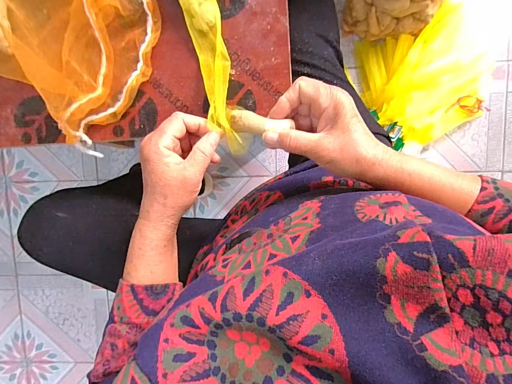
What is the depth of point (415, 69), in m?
0.73
